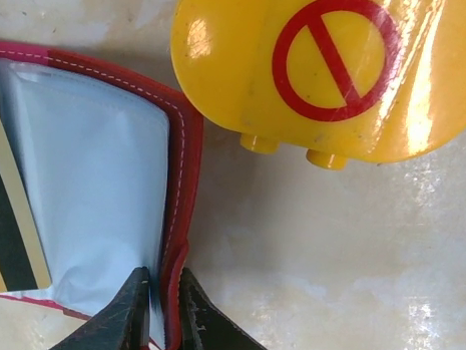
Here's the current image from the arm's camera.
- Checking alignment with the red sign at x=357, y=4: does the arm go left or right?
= right
